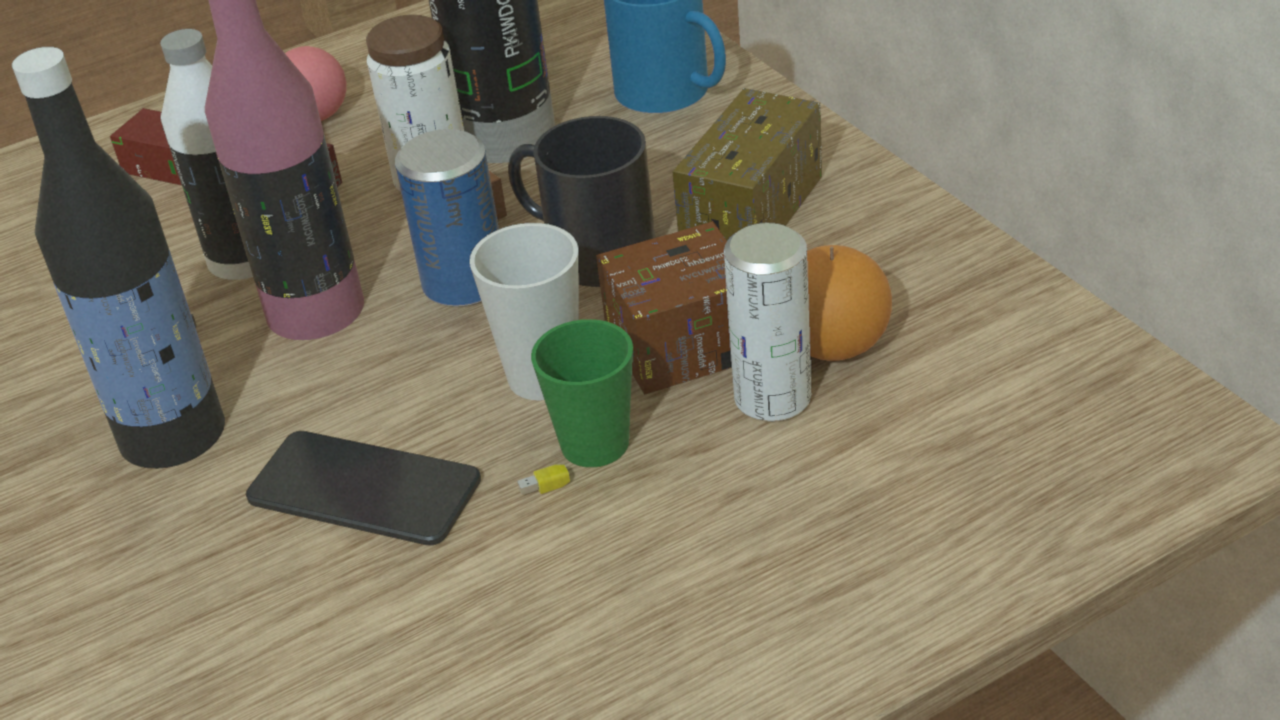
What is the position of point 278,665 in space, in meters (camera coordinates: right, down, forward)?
(-0.219, 0.185, 1.023)

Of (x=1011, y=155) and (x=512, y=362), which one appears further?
(x=1011, y=155)

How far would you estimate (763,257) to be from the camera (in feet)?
3.514

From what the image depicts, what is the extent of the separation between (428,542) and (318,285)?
25.1 cm

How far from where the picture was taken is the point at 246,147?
45.54 inches

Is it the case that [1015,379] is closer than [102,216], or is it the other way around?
[102,216]

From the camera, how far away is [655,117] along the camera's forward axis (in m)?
1.463

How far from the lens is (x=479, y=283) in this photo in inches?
44.45

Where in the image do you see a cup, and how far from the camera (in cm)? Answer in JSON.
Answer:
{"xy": [529, 303], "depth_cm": 112.2}

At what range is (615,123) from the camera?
128.0 cm

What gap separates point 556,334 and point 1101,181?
1.905 ft

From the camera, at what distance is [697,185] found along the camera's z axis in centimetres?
126.5

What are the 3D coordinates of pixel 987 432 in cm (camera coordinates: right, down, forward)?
(23.2, 4.8, 112.4)

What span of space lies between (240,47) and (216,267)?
0.251 metres

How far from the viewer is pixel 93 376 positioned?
113.0 centimetres

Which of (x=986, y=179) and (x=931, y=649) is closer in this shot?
(x=931, y=649)

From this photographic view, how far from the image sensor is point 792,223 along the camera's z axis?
4.348 feet

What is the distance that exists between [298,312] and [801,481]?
1.323 feet
